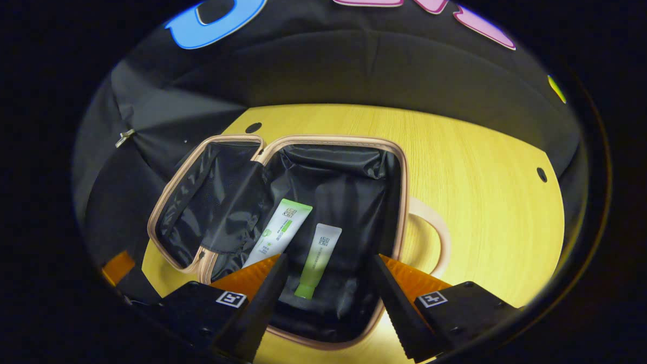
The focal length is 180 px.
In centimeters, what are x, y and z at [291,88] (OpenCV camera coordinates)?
(-8.7, -28.7, 40.4)

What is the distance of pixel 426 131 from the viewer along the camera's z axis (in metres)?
0.344

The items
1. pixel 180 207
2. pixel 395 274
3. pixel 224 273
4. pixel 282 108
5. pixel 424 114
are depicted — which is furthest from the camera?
pixel 282 108

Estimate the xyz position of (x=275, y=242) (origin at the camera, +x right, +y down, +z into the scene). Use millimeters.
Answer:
(-67, 94, 221)

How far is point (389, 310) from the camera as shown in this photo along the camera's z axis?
79 mm

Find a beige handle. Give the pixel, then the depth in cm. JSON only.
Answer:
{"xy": [432, 240], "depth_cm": 20.7}

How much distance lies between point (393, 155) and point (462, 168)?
0.183 m

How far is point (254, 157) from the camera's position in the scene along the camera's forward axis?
0.278 m

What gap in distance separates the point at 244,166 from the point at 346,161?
0.550 ft

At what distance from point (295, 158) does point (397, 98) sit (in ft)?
0.977

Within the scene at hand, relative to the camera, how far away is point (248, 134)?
1.055 ft

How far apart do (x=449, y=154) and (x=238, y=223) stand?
0.419 m

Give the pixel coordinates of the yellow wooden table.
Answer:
(481, 169)

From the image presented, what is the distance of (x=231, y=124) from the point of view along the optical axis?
0.566 metres

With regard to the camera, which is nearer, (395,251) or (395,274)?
(395,274)

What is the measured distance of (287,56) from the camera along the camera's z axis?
0.944 ft

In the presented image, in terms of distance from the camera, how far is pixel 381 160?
248 mm

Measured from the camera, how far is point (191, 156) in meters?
0.333

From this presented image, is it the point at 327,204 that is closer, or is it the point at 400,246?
the point at 400,246

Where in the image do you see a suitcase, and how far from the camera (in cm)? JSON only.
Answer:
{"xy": [395, 180], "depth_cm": 22.0}
